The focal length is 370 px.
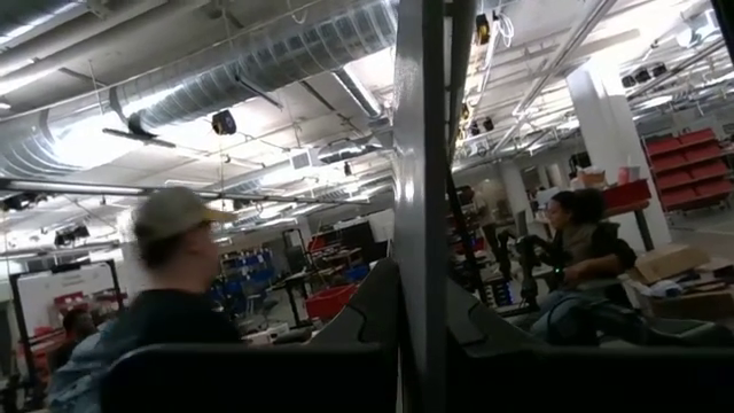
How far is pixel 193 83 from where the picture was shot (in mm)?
2662

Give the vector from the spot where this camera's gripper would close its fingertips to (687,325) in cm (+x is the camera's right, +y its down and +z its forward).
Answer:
(41.8, 13.7, 38.5)

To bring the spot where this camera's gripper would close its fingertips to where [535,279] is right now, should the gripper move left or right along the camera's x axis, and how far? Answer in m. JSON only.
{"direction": "right", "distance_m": 0.970}

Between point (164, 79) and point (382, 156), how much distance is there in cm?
325.2

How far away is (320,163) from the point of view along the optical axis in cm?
543.9

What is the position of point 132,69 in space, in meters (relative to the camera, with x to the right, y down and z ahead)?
(-1.878, -1.111, 2.915)

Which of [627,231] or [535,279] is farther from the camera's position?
[627,231]

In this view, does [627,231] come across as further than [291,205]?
No

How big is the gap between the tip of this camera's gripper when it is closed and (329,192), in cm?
541.4

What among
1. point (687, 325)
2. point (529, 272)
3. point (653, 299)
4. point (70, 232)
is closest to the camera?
point (687, 325)

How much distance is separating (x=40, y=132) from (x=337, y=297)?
3.005 meters

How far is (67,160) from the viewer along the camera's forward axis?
3.057 m

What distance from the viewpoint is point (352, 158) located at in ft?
18.004

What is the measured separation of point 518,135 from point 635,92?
1.468 m

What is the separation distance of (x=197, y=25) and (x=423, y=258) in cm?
311.2

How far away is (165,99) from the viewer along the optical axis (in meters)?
2.737

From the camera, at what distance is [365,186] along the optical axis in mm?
5426

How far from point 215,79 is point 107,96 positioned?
89.2 centimetres

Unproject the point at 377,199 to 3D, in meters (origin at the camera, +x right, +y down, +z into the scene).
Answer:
(0.124, -0.153, 5.393)

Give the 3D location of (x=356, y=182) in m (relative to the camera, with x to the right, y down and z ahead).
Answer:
(-0.193, -0.389, 5.448)

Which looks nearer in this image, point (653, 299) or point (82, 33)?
point (82, 33)

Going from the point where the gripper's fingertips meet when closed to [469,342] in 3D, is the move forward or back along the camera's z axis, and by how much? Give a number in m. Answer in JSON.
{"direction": "back", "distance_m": 0.050}

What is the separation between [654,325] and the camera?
0.527 metres

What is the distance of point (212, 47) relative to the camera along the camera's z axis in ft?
8.576

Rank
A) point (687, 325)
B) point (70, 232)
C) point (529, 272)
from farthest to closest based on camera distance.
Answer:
point (70, 232), point (529, 272), point (687, 325)

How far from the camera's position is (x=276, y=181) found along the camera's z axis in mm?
5417

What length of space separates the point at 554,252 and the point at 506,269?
777 millimetres
